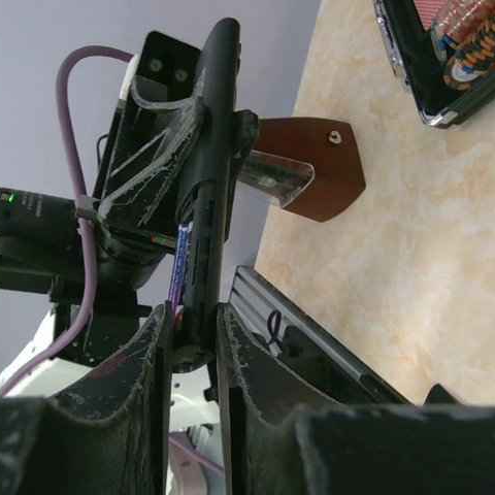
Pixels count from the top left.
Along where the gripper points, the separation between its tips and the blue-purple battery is 0.9 inches.
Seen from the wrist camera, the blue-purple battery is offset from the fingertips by 0.2 inches to the left.
